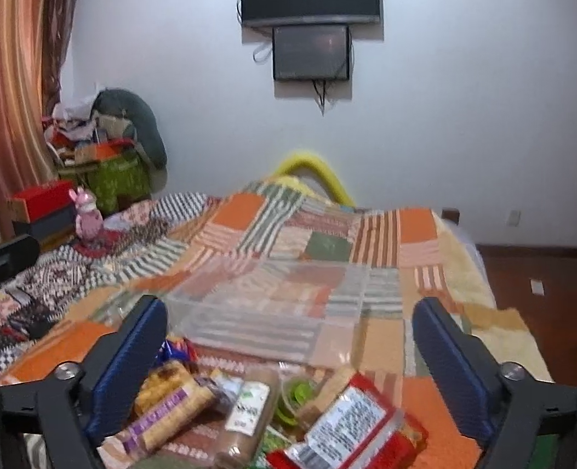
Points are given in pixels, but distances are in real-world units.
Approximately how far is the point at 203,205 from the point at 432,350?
1258mm

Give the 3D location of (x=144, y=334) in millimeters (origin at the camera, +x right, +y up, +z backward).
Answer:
(-46, -33, -100)

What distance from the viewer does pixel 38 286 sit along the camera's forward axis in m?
0.788

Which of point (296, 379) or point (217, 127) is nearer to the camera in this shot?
point (296, 379)

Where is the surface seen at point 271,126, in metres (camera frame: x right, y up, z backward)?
(-0.092, 0.580, -1.763)

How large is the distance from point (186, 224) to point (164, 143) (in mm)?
1171

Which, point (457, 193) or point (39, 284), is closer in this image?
point (39, 284)

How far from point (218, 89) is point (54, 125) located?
1065 millimetres

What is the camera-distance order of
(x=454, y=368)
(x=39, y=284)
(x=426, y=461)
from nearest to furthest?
1. (x=454, y=368)
2. (x=426, y=461)
3. (x=39, y=284)

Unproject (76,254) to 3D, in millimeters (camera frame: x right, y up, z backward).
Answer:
(-731, -78, -1007)

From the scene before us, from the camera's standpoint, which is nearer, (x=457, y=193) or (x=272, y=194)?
(x=272, y=194)

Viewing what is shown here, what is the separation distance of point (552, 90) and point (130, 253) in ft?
7.155

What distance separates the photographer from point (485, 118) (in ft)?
4.921

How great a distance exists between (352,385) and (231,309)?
29.1cm

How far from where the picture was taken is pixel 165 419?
0.902 feet

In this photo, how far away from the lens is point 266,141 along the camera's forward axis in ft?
5.912

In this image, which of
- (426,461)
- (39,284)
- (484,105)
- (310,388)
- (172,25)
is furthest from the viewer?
(172,25)

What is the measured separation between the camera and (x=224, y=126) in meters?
1.808

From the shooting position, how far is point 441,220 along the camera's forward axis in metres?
0.849

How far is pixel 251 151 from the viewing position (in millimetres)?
1839

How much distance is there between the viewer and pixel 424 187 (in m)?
1.730

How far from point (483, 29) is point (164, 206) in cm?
178.9

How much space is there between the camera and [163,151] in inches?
73.75
